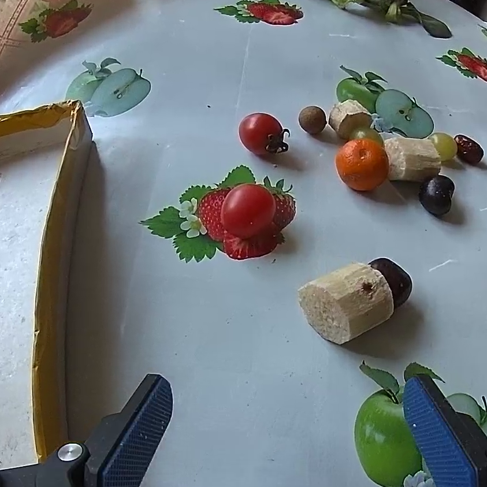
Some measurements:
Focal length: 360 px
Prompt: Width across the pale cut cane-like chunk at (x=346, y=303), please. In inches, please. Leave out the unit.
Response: 1.2

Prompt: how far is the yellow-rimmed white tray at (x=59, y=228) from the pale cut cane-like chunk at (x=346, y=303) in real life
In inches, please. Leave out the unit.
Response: 6.4

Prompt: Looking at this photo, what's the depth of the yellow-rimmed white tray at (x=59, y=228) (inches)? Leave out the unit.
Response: 6.8

